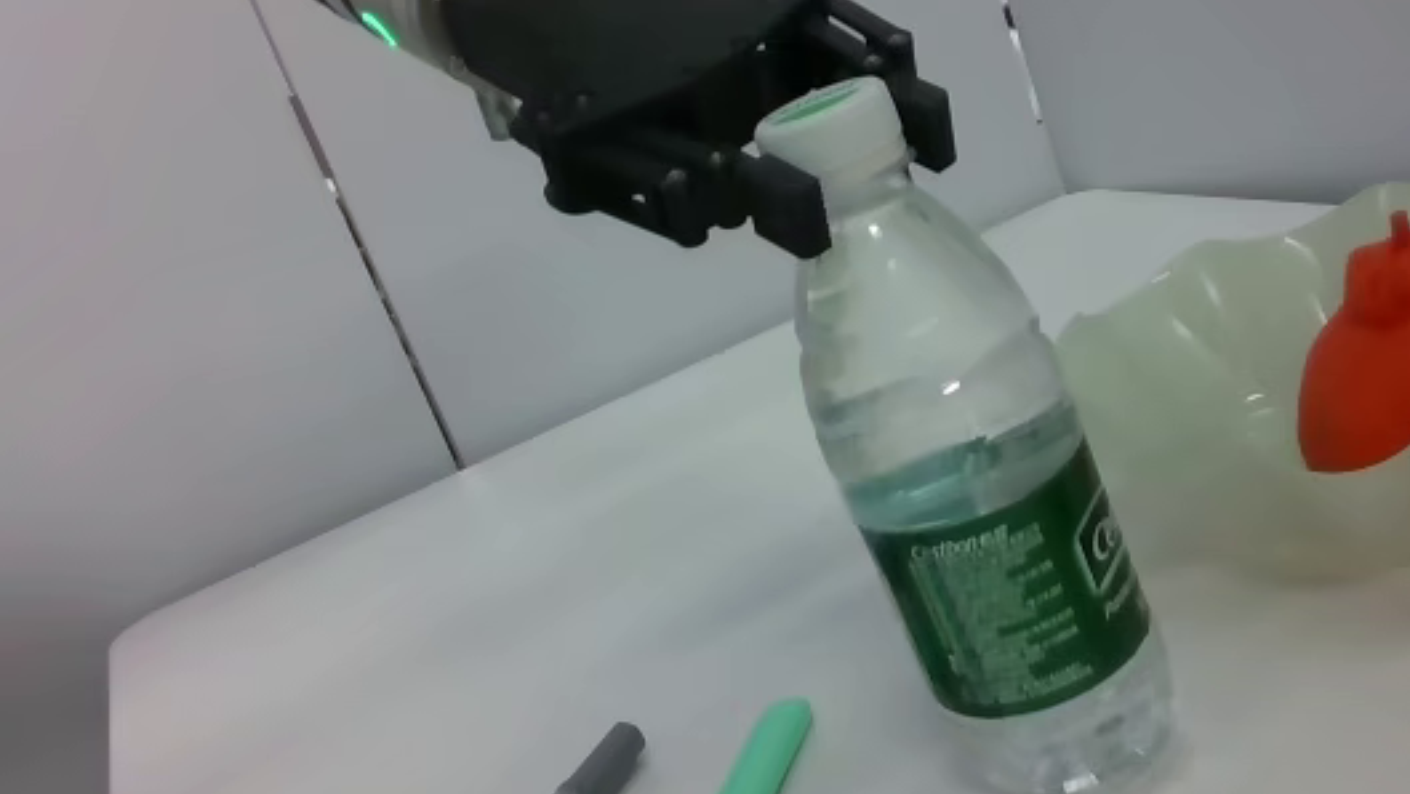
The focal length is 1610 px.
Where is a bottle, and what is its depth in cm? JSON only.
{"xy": [950, 435], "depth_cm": 36.5}
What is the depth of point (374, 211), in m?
0.834
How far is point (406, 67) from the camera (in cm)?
82.8
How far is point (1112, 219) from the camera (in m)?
0.905
